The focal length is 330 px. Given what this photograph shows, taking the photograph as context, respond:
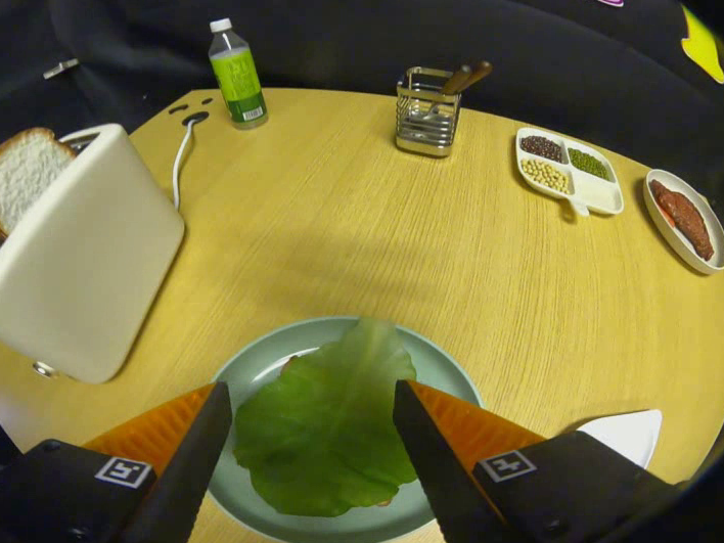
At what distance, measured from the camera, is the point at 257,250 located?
0.326 metres

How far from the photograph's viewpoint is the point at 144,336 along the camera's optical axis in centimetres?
26.3

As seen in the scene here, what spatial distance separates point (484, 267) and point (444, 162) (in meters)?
0.187

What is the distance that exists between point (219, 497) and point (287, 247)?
0.264 meters

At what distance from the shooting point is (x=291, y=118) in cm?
50.5

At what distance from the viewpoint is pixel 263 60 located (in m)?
0.541

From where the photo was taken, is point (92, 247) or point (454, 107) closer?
point (92, 247)

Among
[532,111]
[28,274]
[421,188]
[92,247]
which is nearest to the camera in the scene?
[28,274]

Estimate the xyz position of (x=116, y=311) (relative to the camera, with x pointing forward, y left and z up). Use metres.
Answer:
(0.227, 0.205, -0.042)

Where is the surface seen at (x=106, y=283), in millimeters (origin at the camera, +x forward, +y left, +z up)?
(214, 204, -14)

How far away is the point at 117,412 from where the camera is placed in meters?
0.214

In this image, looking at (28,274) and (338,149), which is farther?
(338,149)

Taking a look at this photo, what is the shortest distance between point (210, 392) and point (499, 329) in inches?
9.19

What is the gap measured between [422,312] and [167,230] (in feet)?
0.855

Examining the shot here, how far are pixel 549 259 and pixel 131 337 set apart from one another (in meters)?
0.418

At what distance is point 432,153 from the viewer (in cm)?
40.8

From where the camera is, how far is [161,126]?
0.551 m

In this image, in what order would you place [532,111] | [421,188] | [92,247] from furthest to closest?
1. [532,111]
2. [421,188]
3. [92,247]

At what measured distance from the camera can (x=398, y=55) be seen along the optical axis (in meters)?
0.479

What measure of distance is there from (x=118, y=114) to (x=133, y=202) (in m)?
0.826

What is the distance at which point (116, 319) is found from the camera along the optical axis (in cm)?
22.7

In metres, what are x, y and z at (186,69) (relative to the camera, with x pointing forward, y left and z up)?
(0.591, 0.408, 0.571)

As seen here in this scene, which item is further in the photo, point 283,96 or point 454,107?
point 283,96
